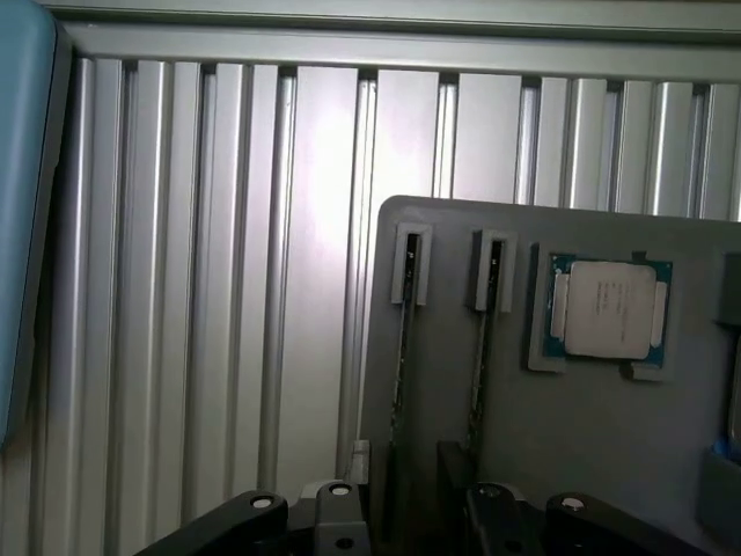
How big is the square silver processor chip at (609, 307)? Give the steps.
Actual span ≈ 4.2 cm
Edges: (605, 356), (614, 262)
Span in pixels = √((614 - 605)² + (356 - 262)²) = 94 px
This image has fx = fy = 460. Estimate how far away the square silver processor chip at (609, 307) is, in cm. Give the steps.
Depth = focal length × actual span / span in pixels = 460 × 4.2 / 94 = 20.6 cm
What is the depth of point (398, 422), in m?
0.215
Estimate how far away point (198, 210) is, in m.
0.233
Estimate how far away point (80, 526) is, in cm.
23.7
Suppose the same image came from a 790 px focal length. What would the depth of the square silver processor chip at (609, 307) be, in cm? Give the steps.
Depth = focal length × actual span / span in pixels = 790 × 4.2 / 94 = 35.3 cm
